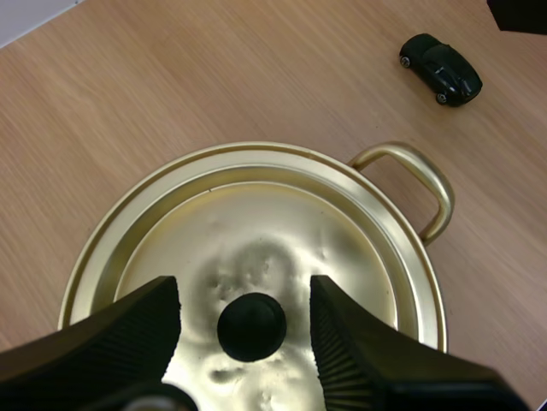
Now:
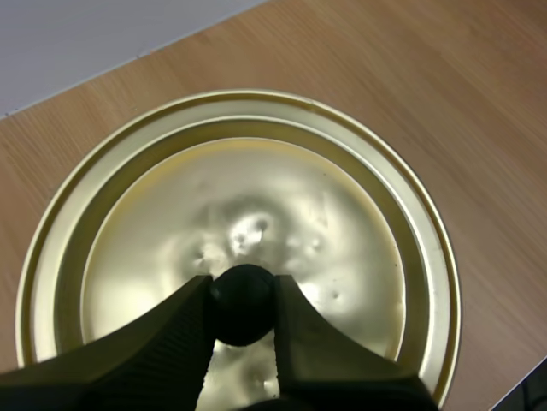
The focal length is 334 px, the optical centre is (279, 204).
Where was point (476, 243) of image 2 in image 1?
[517, 192]
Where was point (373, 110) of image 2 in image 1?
[377, 42]
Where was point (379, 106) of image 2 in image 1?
[384, 35]
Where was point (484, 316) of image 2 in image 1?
[534, 279]
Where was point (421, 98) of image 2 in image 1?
[435, 20]
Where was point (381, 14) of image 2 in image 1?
out of view
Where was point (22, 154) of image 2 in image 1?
out of view
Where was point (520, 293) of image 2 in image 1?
out of view
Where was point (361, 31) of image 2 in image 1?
out of view
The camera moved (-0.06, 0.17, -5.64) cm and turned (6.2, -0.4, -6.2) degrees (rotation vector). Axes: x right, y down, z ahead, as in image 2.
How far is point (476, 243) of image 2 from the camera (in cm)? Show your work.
In image 1: (517, 192)
Lens distortion: small
With the camera's turn undone = (517, 192) rotated by (-6.2, 0.4, 6.2) degrees = (520, 254)
Shift in x = 520 - 476 = 44 px
Pixels from centre = 520 - 279 = 241 px
Depth = (focal length · move right - pixels from centre · move ahead) / shift = (334 · (-0.06) - 241 · (-5.64)) / 44 = (-20.04 - (-1359.24)) / 44 = 1339.2 / 44 = 30.4 cm
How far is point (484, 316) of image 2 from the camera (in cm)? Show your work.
In image 1: (534, 279)
Lens distortion: small
With the camera's turn undone = (534, 279) rotated by (-6.2, 0.4, 6.2) degrees = (535, 347)
Shift in x = 535 - 484 = 51 px
Pixels from centre = 535 - 279 = 256 px
Depth = (focal length · move right - pixels from centre · move ahead) / shift = (334 · (-0.06) - 256 · (-5.64)) / 51 = (-20.04 - (-1443.84)) / 51 = 1423.8 / 51 = 27.9 cm
